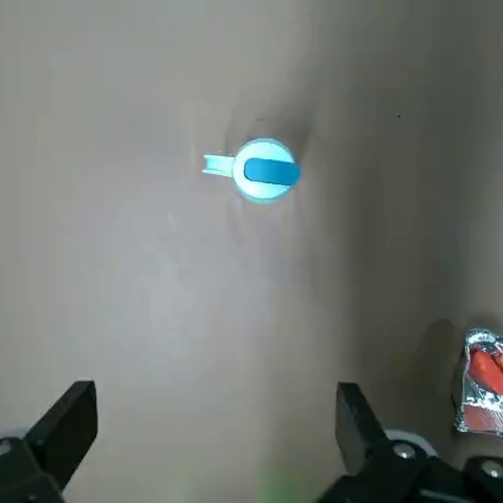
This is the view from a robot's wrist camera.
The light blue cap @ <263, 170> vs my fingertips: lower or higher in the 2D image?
higher

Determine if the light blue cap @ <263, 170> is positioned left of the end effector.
no

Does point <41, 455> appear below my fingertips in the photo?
yes

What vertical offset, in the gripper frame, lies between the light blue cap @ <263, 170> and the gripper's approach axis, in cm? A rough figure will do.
10 cm up

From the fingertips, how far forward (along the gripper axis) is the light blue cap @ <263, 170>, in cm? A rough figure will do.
about 25 cm

